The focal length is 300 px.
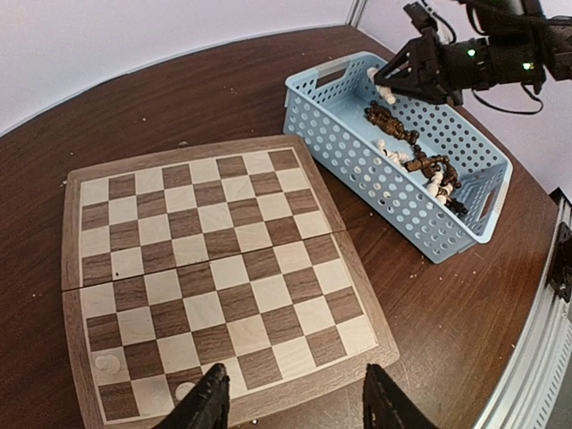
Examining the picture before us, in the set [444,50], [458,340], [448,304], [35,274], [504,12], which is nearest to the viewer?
[504,12]

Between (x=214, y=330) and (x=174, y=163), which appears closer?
(x=214, y=330)

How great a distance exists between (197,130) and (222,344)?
10.83 inches

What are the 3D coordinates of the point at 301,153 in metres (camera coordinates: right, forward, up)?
(0.008, 0.355, 0.083)

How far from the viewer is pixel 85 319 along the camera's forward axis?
20.8 centimetres

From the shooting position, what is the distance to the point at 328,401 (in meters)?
0.243

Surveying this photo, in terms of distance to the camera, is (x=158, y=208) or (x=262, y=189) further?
(x=262, y=189)

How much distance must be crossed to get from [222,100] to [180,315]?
1.038 feet

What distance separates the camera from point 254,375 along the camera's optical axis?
0.729ft

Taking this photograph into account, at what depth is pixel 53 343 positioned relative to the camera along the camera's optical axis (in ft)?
0.681

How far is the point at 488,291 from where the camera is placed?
0.344m

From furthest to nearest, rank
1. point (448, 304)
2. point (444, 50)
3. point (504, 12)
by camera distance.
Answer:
point (448, 304)
point (444, 50)
point (504, 12)

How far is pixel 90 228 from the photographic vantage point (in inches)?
9.83

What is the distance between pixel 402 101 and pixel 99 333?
508mm

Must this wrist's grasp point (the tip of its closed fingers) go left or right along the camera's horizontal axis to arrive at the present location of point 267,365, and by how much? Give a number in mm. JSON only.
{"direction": "left", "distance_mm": 23}

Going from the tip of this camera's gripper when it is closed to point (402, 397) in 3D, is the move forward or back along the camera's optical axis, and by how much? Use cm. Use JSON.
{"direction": "back", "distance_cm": 2.3}

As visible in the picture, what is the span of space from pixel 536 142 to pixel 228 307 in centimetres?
71.4

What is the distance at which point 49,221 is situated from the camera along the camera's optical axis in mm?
265

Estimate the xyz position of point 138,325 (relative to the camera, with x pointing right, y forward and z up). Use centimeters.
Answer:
(-13.0, 21.9, -8.6)

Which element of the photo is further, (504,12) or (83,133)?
(83,133)

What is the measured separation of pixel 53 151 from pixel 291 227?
33.9 centimetres

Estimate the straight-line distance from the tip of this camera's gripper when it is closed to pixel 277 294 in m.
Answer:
0.170

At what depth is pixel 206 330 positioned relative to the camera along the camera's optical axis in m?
0.232

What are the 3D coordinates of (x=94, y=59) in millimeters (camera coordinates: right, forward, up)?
(-326, 366, 266)

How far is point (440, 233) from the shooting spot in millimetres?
306

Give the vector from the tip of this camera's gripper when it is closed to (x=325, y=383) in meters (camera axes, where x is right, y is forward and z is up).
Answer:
(0.025, 0.137, -0.084)

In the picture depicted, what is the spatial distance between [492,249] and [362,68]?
35.3 cm
